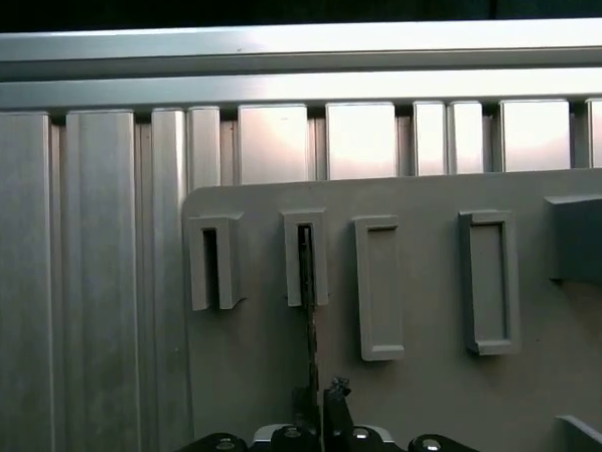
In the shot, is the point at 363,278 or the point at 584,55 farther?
the point at 584,55

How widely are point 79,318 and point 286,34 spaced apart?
0.159 metres

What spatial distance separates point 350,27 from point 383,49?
1.8 cm

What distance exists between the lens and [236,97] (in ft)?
0.591

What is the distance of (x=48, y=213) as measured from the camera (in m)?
0.176

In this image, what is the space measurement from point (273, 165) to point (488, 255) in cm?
9.9

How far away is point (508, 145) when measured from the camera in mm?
183

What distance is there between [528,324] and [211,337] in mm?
139

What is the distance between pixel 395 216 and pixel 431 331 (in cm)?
5.4

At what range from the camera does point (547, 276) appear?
175mm

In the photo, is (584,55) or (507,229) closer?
(507,229)

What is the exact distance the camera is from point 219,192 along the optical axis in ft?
0.572

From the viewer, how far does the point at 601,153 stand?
183 millimetres

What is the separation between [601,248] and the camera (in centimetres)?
14.8

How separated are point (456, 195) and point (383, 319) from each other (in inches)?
2.46

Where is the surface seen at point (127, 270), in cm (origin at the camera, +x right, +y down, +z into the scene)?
(-7.8, 2.0, 17.7)

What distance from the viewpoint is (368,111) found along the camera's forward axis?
0.594 ft

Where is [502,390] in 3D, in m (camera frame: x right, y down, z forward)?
(0.089, 0.072, 0.174)

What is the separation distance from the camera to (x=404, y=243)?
6.83 inches

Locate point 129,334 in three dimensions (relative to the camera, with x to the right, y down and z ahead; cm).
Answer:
(-7.7, 4.9, 17.7)
